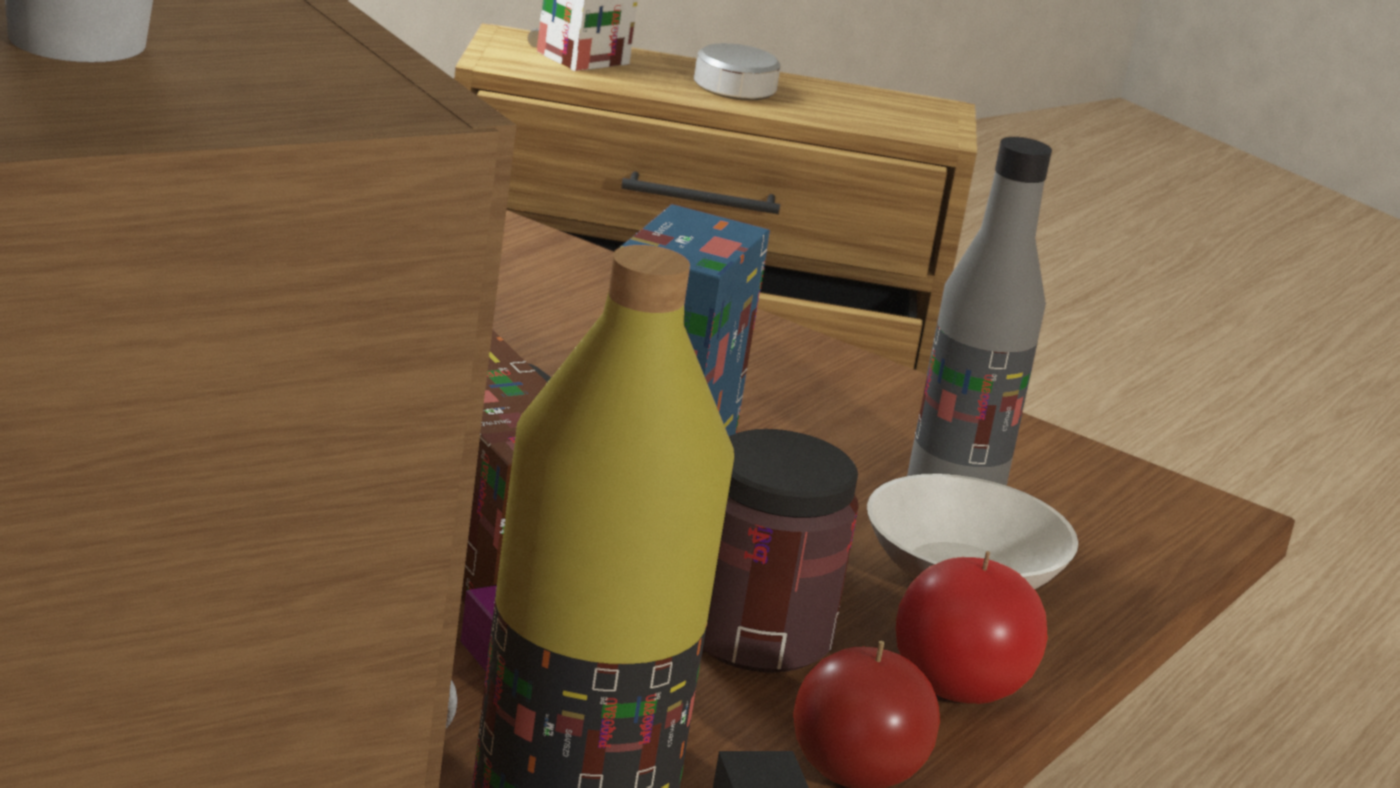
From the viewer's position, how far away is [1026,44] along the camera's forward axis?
16.138 ft

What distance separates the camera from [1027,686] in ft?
4.383

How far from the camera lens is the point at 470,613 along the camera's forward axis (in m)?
1.279

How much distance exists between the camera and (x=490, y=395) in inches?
52.59

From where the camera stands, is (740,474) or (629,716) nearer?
(629,716)

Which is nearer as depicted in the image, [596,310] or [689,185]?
[596,310]

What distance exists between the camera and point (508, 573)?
1007 millimetres

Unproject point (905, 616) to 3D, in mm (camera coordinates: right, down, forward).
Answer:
(106, 115, 1294)

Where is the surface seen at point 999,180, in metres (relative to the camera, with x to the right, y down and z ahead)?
(0.171, -0.122, 1.429)

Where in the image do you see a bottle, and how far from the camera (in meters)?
[608, 551], 0.975 meters

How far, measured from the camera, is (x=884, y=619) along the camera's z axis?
54.32 inches

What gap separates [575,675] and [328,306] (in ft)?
0.777

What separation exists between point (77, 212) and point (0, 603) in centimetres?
13.5

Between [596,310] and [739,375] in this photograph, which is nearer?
[739,375]

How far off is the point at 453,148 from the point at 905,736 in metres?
0.476

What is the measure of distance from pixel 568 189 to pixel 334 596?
1.673 m

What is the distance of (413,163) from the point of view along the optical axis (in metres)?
0.817

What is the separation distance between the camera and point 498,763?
3.394 ft
